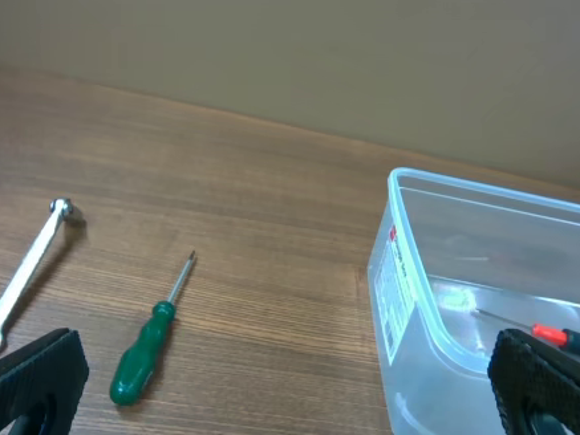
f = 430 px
<question>Left of the end effector or right of it, where's the container at (563,264)?</question>
<answer>Right</answer>
<question>Give the fingertip-relative position of the green screwdriver at (136,369), gripper frame. [millimeters]</question>
<answer>Left by 88 millimeters, down by 123 millimeters, forward by 106 millimeters</answer>
<question>Moving forward 100 millimeters along where it's aimed, does the hand stay short of the container at (563,264)? (Y/N)</question>
<answer>Y</answer>
